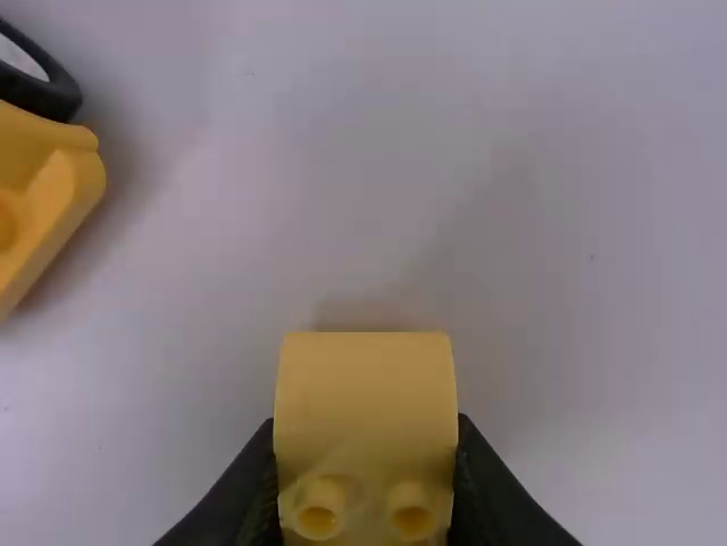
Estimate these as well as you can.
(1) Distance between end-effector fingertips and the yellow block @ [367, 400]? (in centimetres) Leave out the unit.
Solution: 2.4
